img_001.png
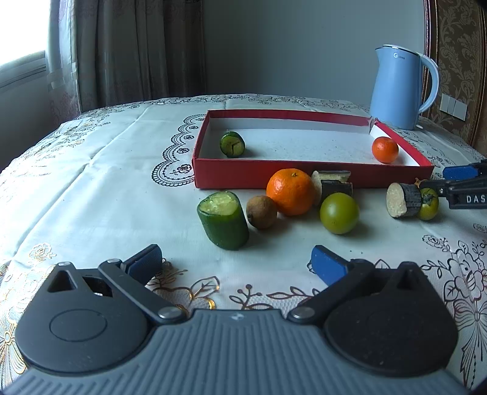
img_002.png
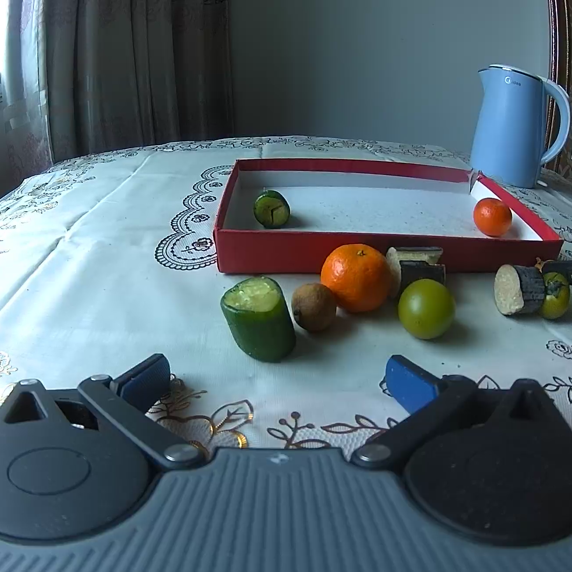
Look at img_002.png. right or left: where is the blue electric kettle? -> Right
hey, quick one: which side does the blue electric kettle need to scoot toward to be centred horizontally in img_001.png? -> Left
